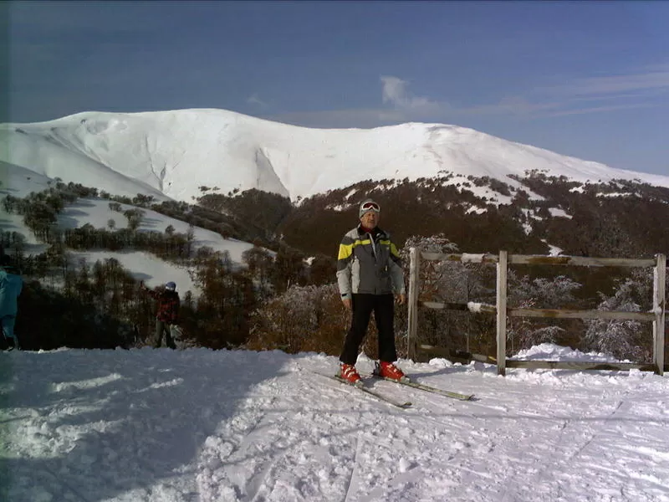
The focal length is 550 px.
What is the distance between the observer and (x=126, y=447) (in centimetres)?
415

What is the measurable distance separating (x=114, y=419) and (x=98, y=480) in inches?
42.8

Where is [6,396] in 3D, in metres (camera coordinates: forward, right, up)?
(5.27, -3.15, -1.39)

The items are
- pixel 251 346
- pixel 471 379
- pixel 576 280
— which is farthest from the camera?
pixel 576 280

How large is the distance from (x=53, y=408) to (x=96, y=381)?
1.08 meters

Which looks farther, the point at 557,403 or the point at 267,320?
the point at 267,320

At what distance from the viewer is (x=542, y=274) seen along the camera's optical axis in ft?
173

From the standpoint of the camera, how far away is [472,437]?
4.50 metres

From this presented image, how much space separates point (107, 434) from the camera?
170 inches

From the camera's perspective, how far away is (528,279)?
39.4m

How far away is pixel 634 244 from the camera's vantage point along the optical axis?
7862cm

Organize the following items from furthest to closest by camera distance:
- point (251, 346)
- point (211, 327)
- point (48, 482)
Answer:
point (211, 327) → point (251, 346) → point (48, 482)

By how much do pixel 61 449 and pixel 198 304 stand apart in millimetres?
63276

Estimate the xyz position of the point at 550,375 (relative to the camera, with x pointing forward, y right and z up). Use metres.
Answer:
(6.66, 2.62, -1.50)

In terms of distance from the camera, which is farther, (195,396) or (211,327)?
(211,327)

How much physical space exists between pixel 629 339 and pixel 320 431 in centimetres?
3002

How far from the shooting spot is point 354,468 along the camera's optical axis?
12.8 feet

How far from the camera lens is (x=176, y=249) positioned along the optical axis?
77.6 m

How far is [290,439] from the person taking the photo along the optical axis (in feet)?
14.5

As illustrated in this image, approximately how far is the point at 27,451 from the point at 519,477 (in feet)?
11.4

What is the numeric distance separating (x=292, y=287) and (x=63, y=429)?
3930 centimetres

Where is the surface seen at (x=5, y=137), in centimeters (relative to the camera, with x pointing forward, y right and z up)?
(773, -463, 159)

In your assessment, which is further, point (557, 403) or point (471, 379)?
point (471, 379)
